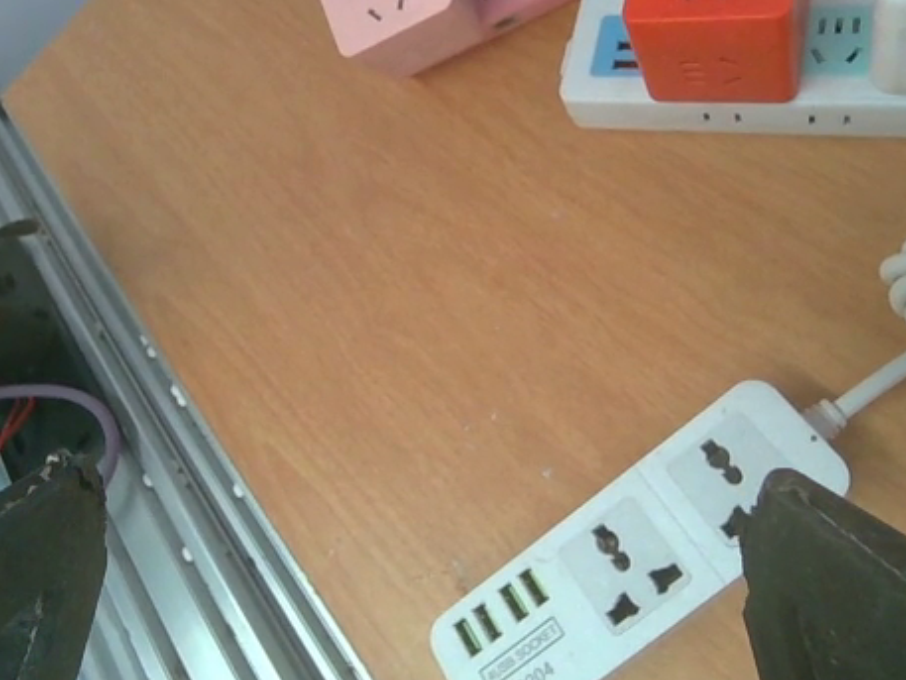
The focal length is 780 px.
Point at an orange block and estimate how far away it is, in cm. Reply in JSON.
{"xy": [716, 28], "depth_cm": 27.8}
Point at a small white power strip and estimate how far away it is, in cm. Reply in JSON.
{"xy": [647, 550], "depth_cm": 26.9}
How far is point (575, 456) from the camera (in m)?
0.322
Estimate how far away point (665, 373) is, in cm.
32.0
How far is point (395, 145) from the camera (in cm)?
43.0
